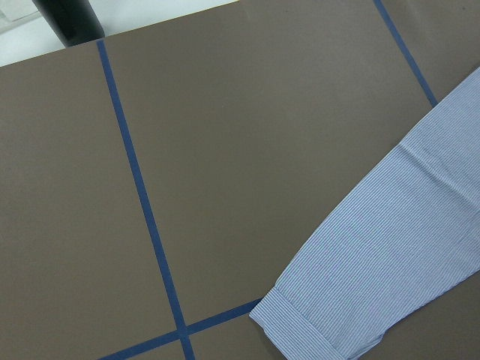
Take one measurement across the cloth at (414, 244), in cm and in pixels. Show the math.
True size ≈ 15.8 cm
Edges: (356, 186), (455, 284)
Size in the image = √((455 - 356)² + (284 - 186)²) = 139 px
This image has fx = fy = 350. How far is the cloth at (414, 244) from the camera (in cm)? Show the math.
Distance from the camera = focal length · true size / size in the image = 350 · 15.8 / 139 = 39.8 cm
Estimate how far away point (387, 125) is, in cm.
45.8
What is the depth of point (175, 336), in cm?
38.2
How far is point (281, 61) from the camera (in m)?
0.479
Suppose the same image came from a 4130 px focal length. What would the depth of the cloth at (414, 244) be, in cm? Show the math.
Distance from the camera = focal length · true size / size in the image = 4130 · 15.8 / 139 = 469.5 cm
